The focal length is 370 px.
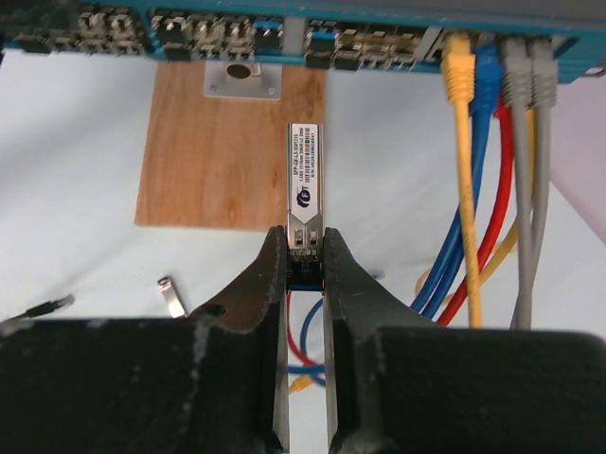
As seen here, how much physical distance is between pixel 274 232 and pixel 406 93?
17.73 inches

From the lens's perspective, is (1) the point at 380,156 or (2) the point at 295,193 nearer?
(2) the point at 295,193

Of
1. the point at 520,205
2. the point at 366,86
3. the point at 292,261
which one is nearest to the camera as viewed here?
the point at 292,261

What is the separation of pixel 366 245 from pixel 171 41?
32.5cm

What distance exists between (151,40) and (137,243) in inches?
11.84

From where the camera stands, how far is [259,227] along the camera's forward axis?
436 millimetres

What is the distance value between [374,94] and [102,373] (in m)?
0.526

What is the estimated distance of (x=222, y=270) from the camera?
425 millimetres

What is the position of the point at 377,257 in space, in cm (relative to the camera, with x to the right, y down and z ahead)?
(8.3, 3.3, 44.3)

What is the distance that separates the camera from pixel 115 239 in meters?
0.428

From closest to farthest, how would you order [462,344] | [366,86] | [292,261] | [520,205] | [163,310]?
[462,344]
[292,261]
[520,205]
[163,310]
[366,86]

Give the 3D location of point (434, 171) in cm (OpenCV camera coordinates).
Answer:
(16.4, -7.6, 47.9)

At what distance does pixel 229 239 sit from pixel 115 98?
0.798ft

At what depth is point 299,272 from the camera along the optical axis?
0.128m

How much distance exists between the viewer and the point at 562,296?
1.446 feet

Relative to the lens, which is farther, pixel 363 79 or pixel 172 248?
pixel 363 79

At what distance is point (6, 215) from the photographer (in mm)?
428

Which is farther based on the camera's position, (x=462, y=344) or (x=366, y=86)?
(x=366, y=86)

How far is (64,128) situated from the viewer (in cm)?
46.0

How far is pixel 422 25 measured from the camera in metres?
0.171

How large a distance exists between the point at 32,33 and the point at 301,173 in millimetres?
145

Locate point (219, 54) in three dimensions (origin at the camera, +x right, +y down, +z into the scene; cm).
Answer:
(-4.4, -8.7, 18.1)

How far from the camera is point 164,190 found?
442 millimetres
